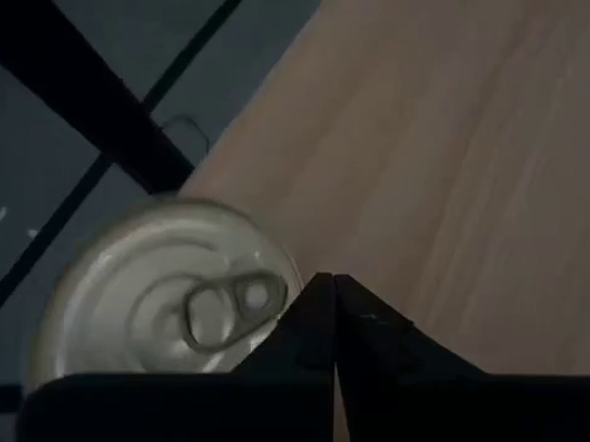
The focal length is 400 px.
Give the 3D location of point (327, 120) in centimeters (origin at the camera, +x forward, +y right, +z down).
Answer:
(18.5, 1.5, -4.7)

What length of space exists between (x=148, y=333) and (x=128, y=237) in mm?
32

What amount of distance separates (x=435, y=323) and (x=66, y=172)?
160.2 centimetres

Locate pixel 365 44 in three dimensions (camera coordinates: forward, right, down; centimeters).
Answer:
(19.8, 3.5, -8.8)

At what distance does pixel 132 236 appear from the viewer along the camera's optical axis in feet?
0.434

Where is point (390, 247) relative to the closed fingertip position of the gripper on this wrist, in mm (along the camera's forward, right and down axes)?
(49, 26, -10)

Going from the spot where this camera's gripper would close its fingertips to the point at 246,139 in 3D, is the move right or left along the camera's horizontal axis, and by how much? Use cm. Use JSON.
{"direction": "left", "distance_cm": 3.5}

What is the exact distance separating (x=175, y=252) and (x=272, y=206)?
0.180 ft

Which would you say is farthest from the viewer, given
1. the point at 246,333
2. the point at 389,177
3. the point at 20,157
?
the point at 20,157

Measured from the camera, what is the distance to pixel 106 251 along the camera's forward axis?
0.433 feet

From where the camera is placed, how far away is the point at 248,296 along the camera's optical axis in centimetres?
12.5

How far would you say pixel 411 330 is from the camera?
0.235 feet

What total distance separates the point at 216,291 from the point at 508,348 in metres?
0.102

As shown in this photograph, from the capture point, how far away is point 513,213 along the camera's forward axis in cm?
15.4

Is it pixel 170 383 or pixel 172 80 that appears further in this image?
pixel 172 80

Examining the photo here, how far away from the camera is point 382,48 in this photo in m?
0.195

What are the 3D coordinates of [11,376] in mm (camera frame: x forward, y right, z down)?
(1242, -884, 486)

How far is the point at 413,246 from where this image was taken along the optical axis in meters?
0.156

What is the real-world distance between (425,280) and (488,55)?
0.370 ft

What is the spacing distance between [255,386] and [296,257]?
0.129 metres

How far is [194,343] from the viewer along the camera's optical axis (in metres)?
0.121

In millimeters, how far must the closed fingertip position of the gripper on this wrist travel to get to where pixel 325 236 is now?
57

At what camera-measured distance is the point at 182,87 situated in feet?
5.196

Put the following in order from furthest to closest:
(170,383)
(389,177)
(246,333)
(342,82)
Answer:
(342,82) > (389,177) > (246,333) > (170,383)

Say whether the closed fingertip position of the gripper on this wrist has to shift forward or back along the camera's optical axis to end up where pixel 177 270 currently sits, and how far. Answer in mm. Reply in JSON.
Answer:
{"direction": "forward", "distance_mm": 20}

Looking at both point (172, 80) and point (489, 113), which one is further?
point (172, 80)

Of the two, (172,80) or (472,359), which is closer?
(472,359)
